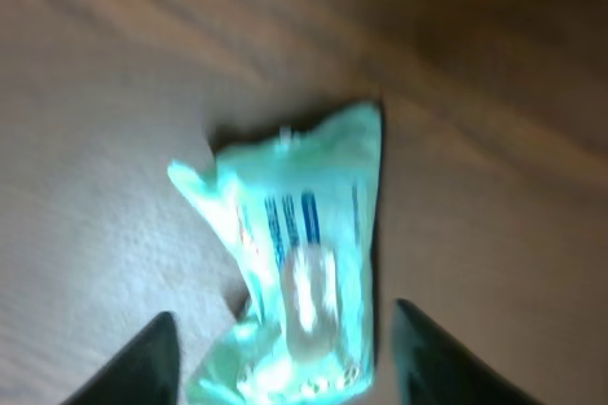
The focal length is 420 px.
The remaining forward travel before the fingers are even with the packet at column 291, row 256 is 5 centimetres.
